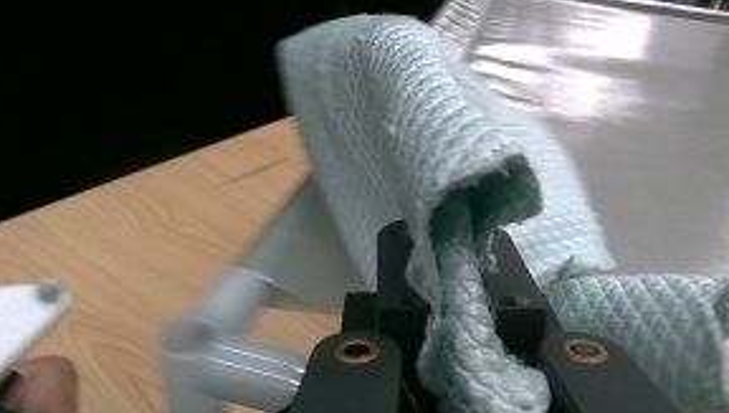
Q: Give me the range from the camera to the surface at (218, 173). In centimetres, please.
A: Roughly 54.4 centimetres from the viewpoint.
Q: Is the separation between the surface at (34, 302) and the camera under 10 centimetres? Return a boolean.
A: false
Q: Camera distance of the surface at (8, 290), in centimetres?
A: 13.8 centimetres.
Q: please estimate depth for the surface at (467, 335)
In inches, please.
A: Maybe 2.9 inches.
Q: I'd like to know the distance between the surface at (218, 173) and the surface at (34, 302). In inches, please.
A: About 16.3 inches apart.
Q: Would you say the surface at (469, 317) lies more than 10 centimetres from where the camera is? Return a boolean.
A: false
